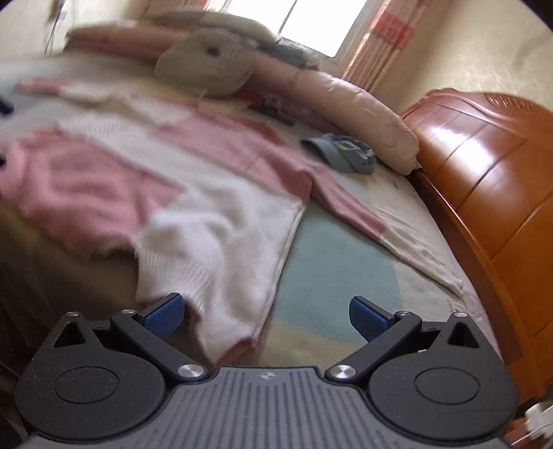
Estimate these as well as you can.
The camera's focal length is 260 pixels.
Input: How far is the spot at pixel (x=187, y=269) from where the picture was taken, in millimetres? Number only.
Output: 217
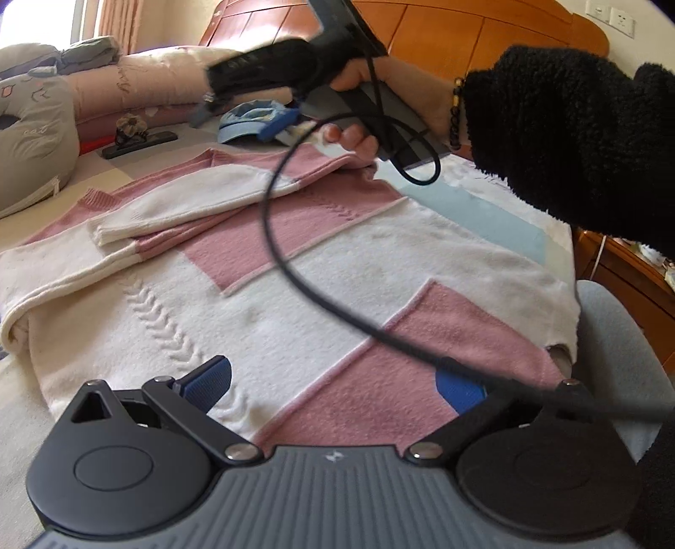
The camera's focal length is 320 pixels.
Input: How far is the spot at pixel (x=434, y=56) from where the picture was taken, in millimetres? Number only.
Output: 688
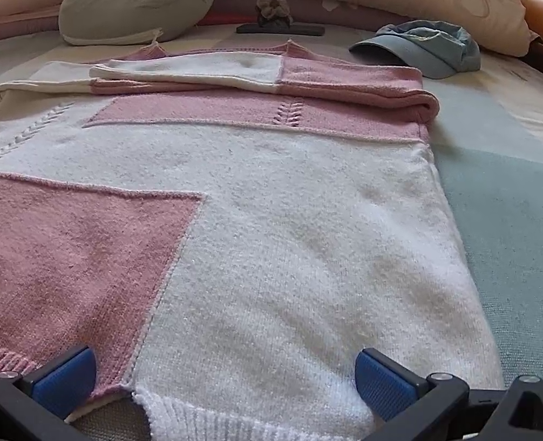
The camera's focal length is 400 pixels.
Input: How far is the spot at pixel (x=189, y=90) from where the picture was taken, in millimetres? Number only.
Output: 380
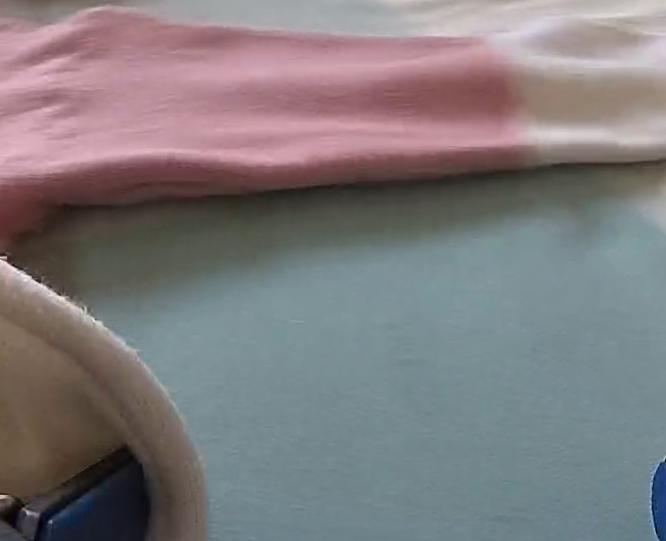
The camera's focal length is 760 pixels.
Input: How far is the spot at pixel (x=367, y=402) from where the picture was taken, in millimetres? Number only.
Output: 180
